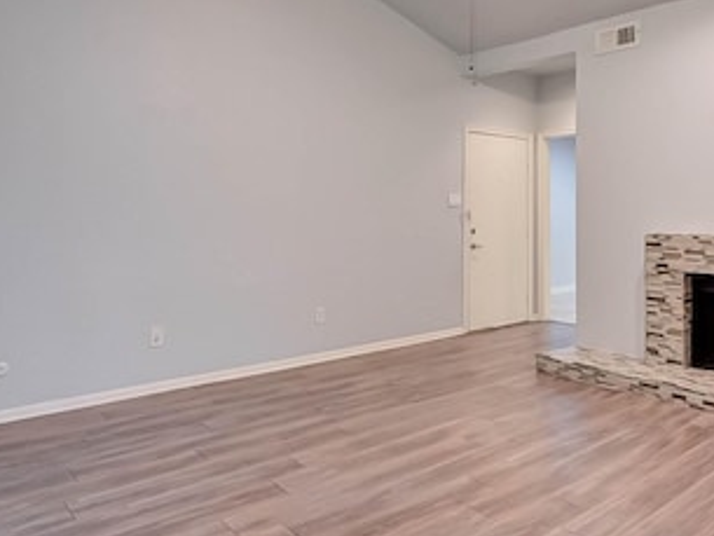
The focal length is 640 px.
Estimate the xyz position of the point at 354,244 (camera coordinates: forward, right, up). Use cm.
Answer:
(576, 1, 23)

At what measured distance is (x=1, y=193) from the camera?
4356mm

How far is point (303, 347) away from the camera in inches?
219

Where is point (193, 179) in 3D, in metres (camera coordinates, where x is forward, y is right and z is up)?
(4.96, -1.17, 0.68)

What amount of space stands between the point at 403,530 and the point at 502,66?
4.54 m

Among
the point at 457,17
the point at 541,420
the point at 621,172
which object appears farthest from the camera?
the point at 457,17

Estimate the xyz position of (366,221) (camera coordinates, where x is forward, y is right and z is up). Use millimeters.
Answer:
(5813, 117, 442)

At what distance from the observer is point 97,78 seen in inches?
179

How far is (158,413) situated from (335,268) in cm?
185

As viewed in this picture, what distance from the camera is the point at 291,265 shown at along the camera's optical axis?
5436 mm

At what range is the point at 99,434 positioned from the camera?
163 inches

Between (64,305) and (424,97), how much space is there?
11.5 feet

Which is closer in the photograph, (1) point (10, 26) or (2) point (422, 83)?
(1) point (10, 26)

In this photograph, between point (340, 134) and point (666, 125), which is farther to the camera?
point (340, 134)

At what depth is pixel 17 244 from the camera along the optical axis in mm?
4424

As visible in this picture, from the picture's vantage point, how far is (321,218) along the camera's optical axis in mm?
5568

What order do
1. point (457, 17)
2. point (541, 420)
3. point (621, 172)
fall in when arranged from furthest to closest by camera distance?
point (457, 17) → point (621, 172) → point (541, 420)

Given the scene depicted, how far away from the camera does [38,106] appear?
440cm

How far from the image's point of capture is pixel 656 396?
416 centimetres

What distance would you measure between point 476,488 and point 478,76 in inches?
177

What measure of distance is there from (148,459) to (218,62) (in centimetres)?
286

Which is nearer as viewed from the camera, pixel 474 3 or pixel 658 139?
pixel 658 139

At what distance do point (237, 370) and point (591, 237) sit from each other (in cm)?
299
